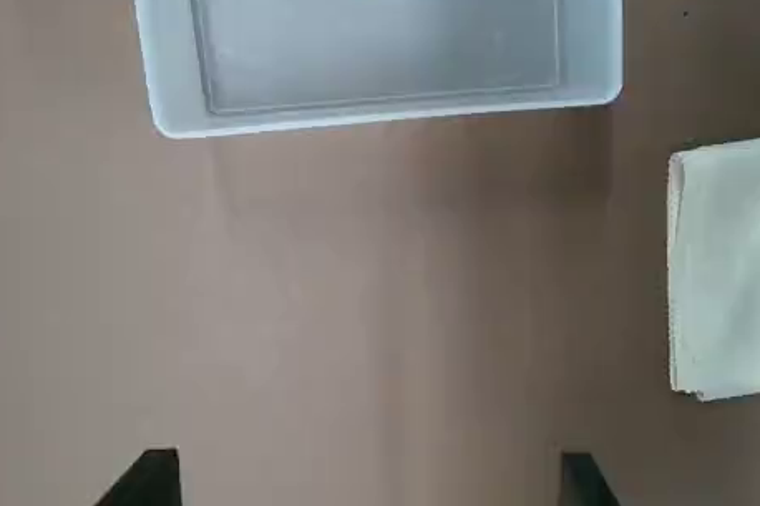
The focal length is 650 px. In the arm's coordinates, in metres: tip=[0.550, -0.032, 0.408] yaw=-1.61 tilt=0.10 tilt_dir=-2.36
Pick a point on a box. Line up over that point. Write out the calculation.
Box: pixel (372, 110)
Spot straight below the gripper: (370, 218)
Error right in the image: about 0.003 m
Error up in the image: about 0.091 m
Image right, in the arm's axes = (cos(yaw), sin(yaw)) = (cos(-1.61), sin(-1.61)) = (-0.039, -0.999)
Image up, in the arm's axes = (-sin(yaw), cos(yaw)) = (0.999, -0.039)
Move = error right * image right + error up * image up = 0.003 * (-0.039, -0.999) + 0.091 * (0.999, -0.039) = (0.091, -0.007) m
New position = tip + move = (0.550, -0.032) + (0.091, -0.007) = (0.641, -0.039) m
Length of the move = sqrt(0.091^2 + (-0.007)^2) = 0.091 m
Lined up already (within 0.02 m)? 0.091 >= 0.02, so no
